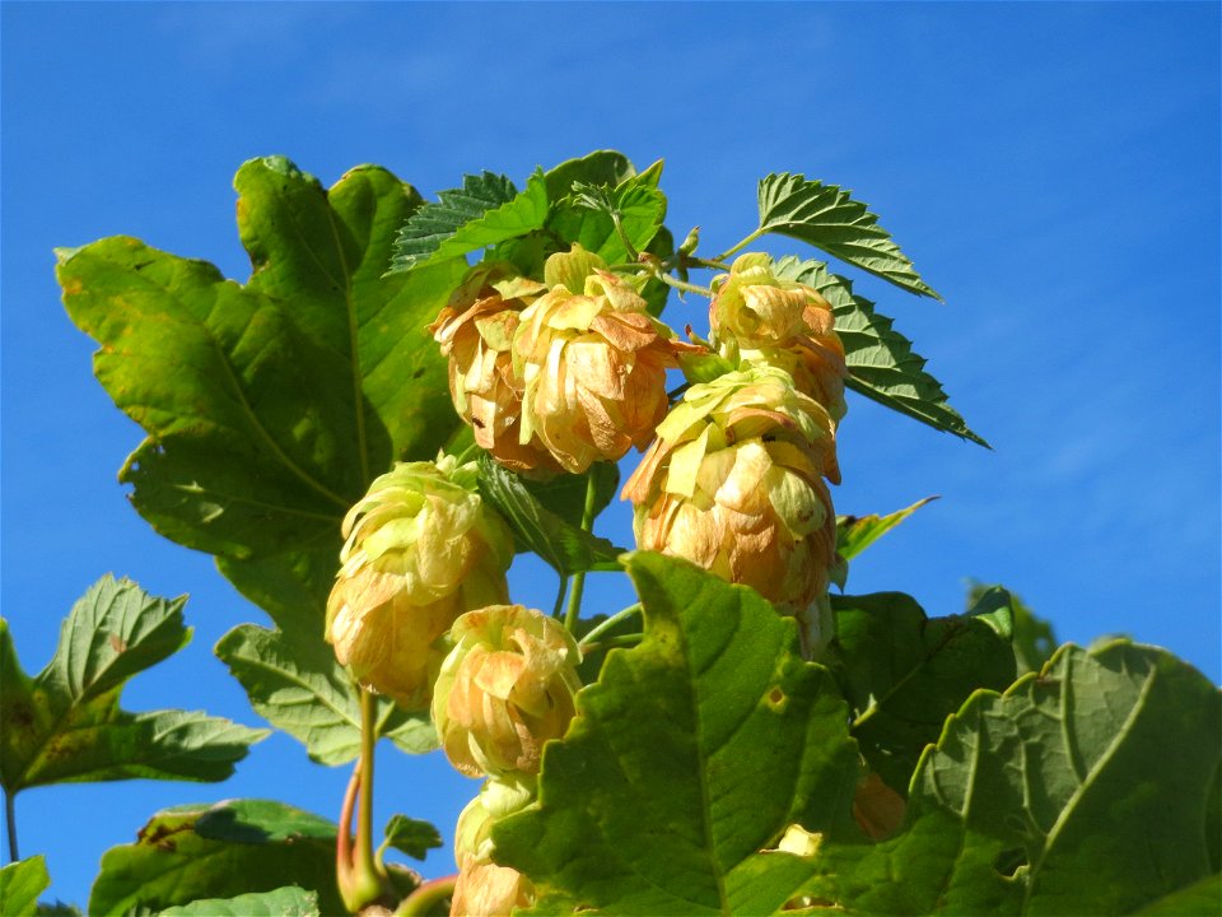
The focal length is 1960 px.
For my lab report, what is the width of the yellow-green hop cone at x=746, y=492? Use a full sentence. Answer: The real width of the yellow-green hop cone at x=746, y=492 is roughly 2.7 cm.
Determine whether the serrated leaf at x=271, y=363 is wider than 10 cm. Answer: No.
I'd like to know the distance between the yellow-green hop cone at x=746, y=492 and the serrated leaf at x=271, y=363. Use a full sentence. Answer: Between the yellow-green hop cone at x=746, y=492 and the serrated leaf at x=271, y=363, the distance is 11.4 cm.
